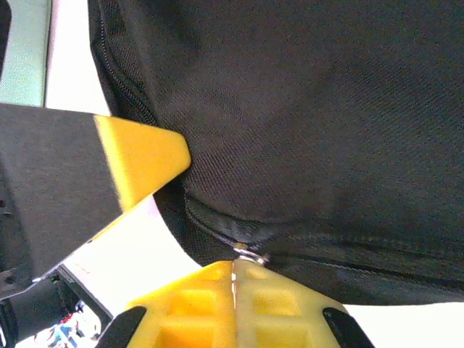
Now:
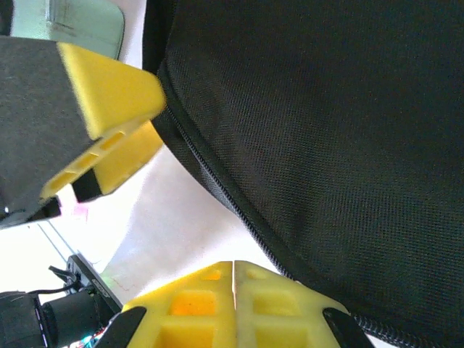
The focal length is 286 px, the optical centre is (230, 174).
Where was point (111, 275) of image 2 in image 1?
[74, 261]
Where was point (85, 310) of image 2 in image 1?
[46, 298]
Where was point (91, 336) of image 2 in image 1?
[58, 323]
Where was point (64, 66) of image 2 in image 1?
moved
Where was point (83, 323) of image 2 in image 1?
[48, 312]
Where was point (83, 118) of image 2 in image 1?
moved
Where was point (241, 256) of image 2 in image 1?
hidden
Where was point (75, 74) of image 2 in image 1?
moved
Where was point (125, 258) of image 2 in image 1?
hidden
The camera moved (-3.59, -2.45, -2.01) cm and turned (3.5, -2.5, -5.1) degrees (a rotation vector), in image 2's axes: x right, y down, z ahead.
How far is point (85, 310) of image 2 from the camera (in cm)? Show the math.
In image 1: (46, 298)
Lens distortion: small
With the camera's turn undone = (46, 298) rotated by (-3.5, 2.5, 5.1) degrees = (48, 299)
Parallax in x = 48 - 85 = -37 px
Pixels from centre = 48 - 230 = -182 px
Depth = (focal length * move right - pixels from centre * move ahead) / parallax = (286 * (-3.59) - (-182) * (-2.01)) / (-37) = (-1026.74 - 365.82) / (-37) = -1392.56 / (-37) = 37.6 cm
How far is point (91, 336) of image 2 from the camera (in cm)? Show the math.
In image 1: (58, 323)
Lens distortion: small
With the camera's turn undone = (58, 323) rotated by (-3.5, 2.5, 5.1) degrees = (56, 326)
Parallax in x = 56 - 91 = -35 px
Pixels from centre = 56 - 230 = -174 px
Depth = (focal length * move right - pixels from centre * move ahead) / parallax = (286 * (-3.59) - (-174) * (-2.01)) / (-35) = (-1026.74 - 349.74) / (-35) = -1376.48 / (-35) = 39.3 cm
